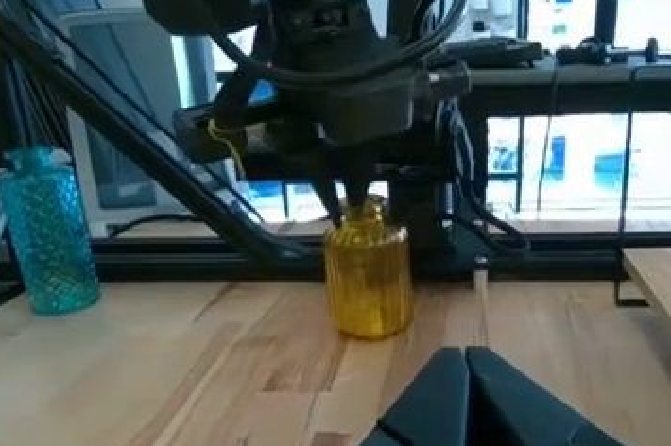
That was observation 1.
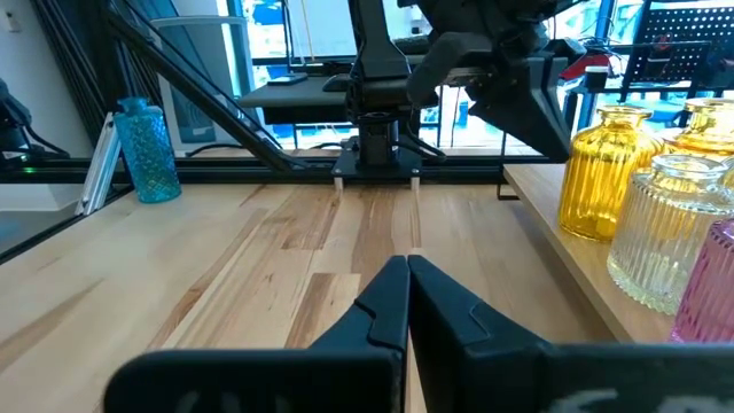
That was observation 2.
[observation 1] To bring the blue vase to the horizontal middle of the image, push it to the right.
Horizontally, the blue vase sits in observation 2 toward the left.
